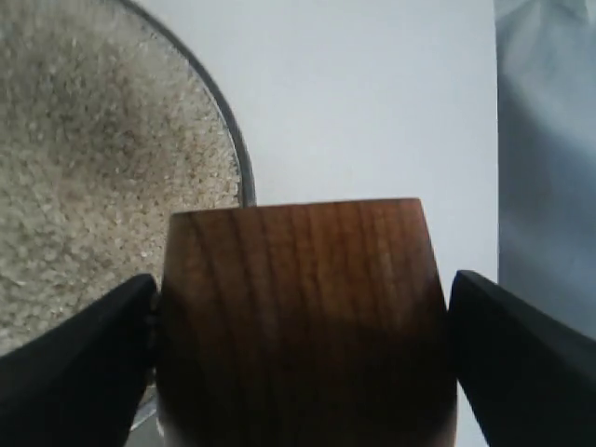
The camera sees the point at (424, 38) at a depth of 42.9 cm.
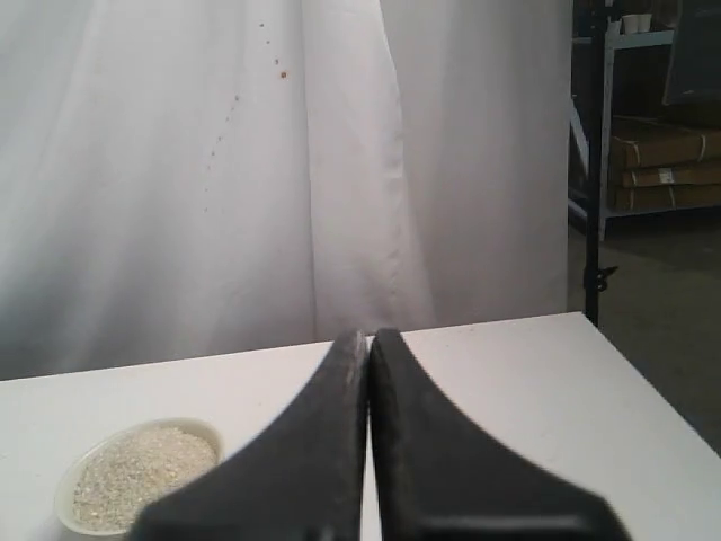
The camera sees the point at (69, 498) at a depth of 42.9 cm.
